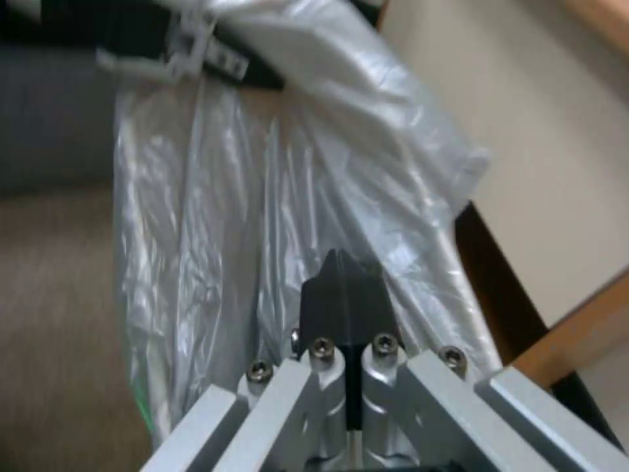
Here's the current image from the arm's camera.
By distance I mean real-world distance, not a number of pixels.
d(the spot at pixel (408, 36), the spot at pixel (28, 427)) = 61.7 cm
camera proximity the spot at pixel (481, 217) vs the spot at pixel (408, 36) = the spot at pixel (481, 217)
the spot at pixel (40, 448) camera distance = 39.8 cm
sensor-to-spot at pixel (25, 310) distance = 47.1 cm
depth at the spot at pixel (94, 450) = 41.3 cm
